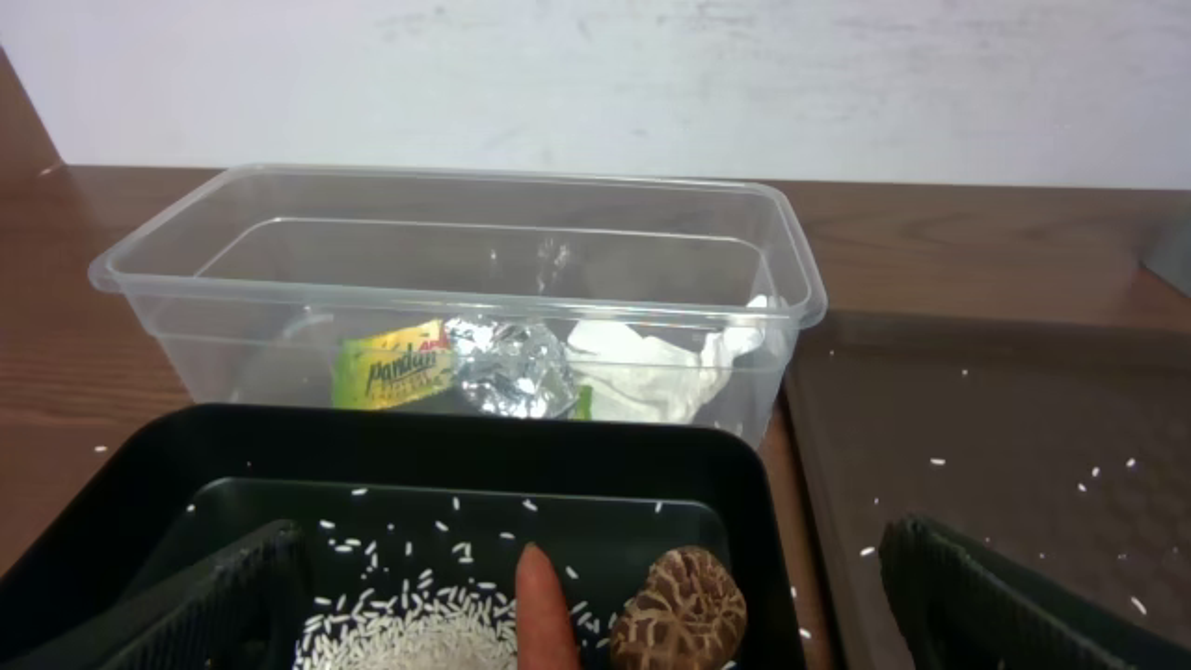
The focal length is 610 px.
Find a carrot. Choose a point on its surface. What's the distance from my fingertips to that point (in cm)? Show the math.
Where the fingertips would meet: at (594, 549), depth ≈ 9.5 cm
Carrot: at (540, 613), depth ≈ 21.9 cm
Forward = object depth - fingertip depth = 21.9 - 9.5 = 12.4 cm
Right of the fingertips ≈ -2.1 cm
Down from the fingertips ≈ 6.7 cm
Distance = √(forward² + right² + down²) = √(12.4² + (-2.1)² + 6.7²) = 14.2 cm
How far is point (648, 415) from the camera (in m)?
0.283
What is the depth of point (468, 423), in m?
0.269
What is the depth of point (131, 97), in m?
0.567
